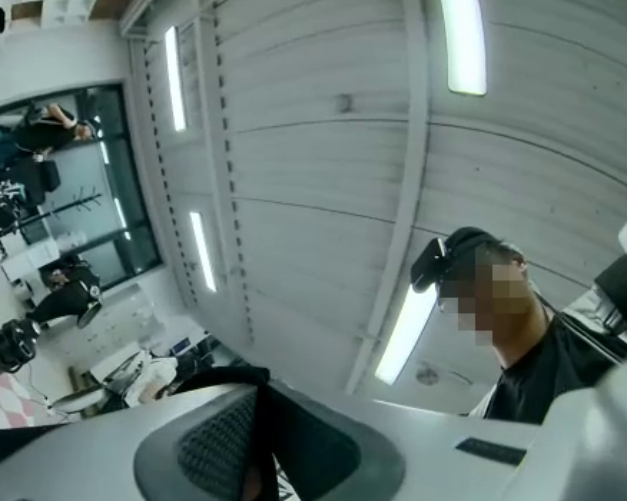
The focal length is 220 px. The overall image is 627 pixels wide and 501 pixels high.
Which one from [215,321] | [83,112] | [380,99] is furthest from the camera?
[215,321]

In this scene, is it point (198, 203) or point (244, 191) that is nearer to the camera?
point (244, 191)

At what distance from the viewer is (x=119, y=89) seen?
2.369 m

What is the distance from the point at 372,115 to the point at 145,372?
2.625 meters

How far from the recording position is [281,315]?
2.899m

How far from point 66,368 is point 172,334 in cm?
225.7

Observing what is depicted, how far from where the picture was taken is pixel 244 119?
2052 millimetres

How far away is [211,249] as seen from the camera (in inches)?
108.57

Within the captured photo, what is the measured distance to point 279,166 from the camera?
2077 millimetres

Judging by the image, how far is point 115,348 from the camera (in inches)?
97.69

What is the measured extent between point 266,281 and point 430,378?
6.957 ft

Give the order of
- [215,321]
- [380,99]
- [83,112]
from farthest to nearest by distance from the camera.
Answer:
[215,321] → [83,112] → [380,99]

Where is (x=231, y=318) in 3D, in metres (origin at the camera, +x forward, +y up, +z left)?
(3.628, -1.248, 1.474)

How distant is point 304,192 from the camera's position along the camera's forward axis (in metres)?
2.062

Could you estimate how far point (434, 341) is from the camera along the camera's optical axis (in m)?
1.793

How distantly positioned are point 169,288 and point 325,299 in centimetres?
341.1

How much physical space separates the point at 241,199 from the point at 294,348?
7.304 ft

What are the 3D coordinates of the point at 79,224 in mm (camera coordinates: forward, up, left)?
(2213, 545, 3631)

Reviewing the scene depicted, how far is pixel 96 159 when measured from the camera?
7.672 feet

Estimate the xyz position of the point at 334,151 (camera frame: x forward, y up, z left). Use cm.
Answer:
(178.3, 82.6, -19.2)

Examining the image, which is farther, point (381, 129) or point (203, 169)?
point (203, 169)

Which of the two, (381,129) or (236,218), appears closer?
(381,129)

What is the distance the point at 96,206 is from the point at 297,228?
3.384 metres
